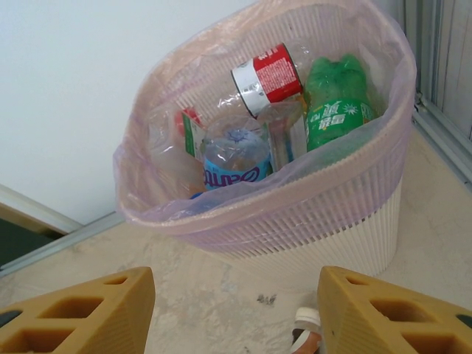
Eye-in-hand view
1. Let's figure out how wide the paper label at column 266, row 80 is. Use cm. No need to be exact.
6 centimetres.
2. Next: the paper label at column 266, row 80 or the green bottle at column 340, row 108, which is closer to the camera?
The green bottle.
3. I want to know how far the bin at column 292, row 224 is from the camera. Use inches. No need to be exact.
8 inches.
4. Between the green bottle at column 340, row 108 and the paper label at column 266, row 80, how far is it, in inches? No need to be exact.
4 inches.
